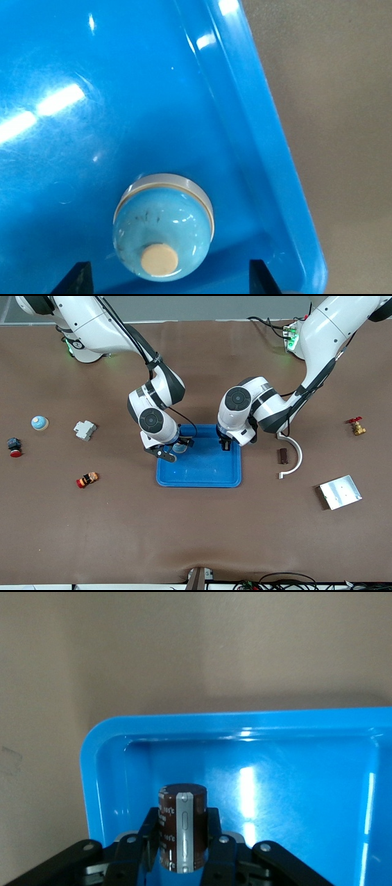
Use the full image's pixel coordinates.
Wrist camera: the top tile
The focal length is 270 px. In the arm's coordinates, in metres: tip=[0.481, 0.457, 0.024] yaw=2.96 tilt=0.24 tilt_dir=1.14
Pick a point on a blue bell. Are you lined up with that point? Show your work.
Blue bell: at (162, 236)
Where the gripper would land: (170, 266)
Offset right in the image: about -0.002 m
Offset up in the image: about 0.031 m
Image right, in the arm's axes = (cos(yaw), sin(yaw)) = (cos(2.96), sin(2.96)) = (-0.984, 0.181)
Image up, in the arm's axes = (-sin(yaw), cos(yaw)) = (-0.181, -0.984)
Move = offset right * image right + offset up * image up = -0.002 * (-0.984, 0.181) + 0.031 * (-0.181, -0.984) = (-0.004, -0.031) m
Goal = tip + move = (0.481, 0.457) + (-0.004, -0.031) = (0.477, 0.426) m
Distance to move = sqrt((-0.004)^2 + (-0.031)^2) = 0.031 m
Lined up (within 0.02 m)? 0.031 >= 0.02, so no
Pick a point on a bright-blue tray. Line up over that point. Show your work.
Bright-blue tray: at (68, 173)
Where the gripper would land: (170, 266)
Offset right in the image: about -0.064 m
Offset up in the image: about 0.052 m
Image right, in the arm's axes = (cos(yaw), sin(yaw)) = (cos(2.96), sin(2.96)) = (-0.984, 0.181)
Image up, in the arm's axes = (-sin(yaw), cos(yaw)) = (-0.181, -0.984)
Move = offset right * image right + offset up * image up = -0.064 * (-0.984, 0.181) + 0.052 * (-0.181, -0.984) = (0.054, -0.063) m
Goal = tip + move = (0.481, 0.457) + (0.054, -0.063) = (0.535, 0.394) m
Distance to move = sqrt(0.054^2 + (-0.063)^2) = 0.083 m
Lined up before moving (within 0.02 m)? 0.083 >= 0.02, so no
